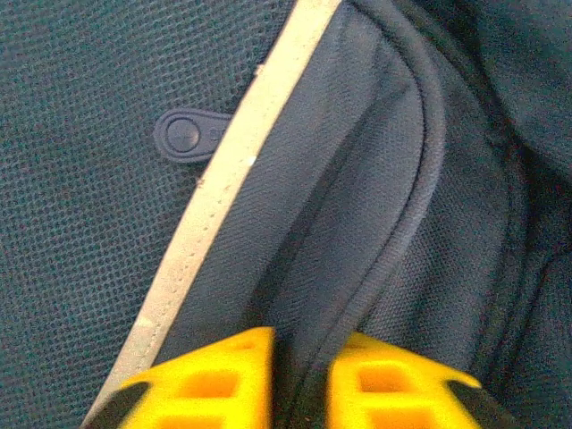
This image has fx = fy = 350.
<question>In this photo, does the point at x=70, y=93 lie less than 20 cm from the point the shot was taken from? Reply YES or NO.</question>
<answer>YES</answer>
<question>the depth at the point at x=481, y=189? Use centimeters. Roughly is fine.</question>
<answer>11 cm</answer>
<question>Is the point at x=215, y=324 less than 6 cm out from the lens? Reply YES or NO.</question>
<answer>NO</answer>
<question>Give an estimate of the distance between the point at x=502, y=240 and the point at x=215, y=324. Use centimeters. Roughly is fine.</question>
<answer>9 cm</answer>
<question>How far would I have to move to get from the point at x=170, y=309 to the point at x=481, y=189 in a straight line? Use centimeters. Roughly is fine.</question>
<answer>10 cm</answer>
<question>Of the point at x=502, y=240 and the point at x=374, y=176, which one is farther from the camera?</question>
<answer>the point at x=502, y=240</answer>
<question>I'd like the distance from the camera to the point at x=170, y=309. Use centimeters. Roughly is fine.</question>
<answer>9 cm</answer>
